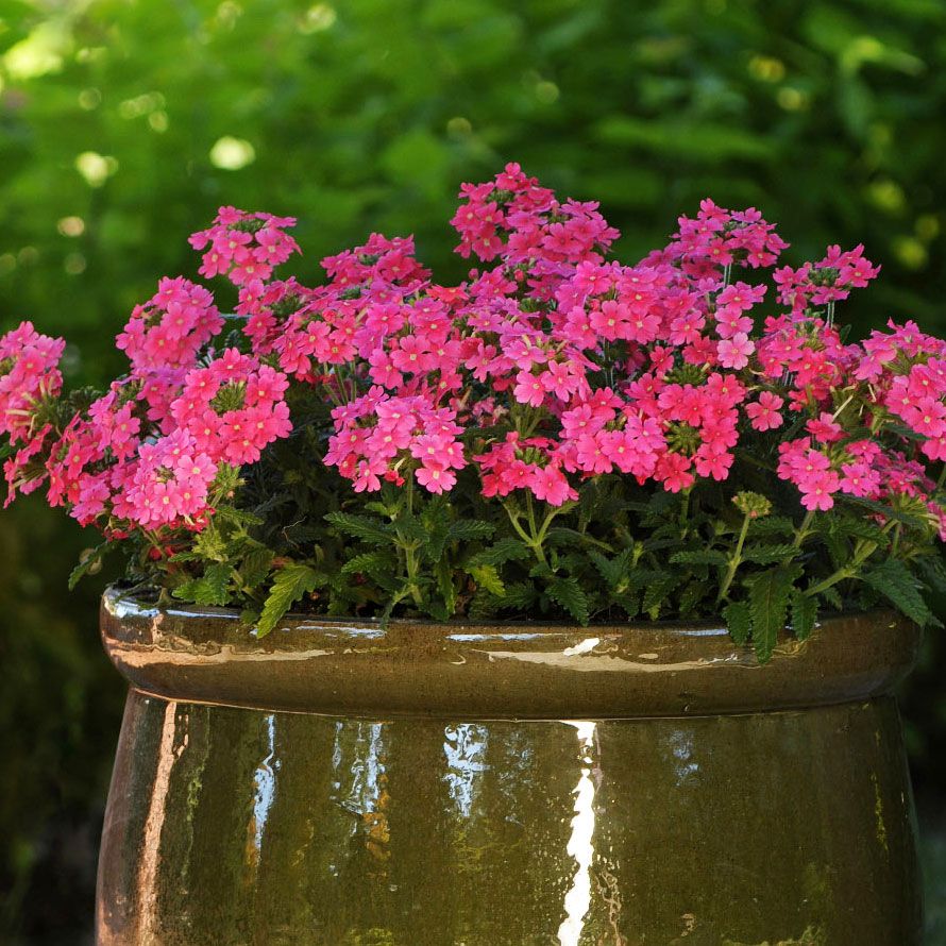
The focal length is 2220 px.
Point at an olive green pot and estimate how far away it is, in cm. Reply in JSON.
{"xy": [505, 782], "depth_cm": 89.6}
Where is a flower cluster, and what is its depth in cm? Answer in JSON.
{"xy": [245, 246], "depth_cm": 104.9}
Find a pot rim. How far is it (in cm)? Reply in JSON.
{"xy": [496, 663], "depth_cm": 88.8}
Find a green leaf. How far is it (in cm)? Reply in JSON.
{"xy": [770, 607], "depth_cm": 90.4}
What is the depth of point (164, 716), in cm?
96.7
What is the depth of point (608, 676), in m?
0.891
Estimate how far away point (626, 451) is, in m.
0.899
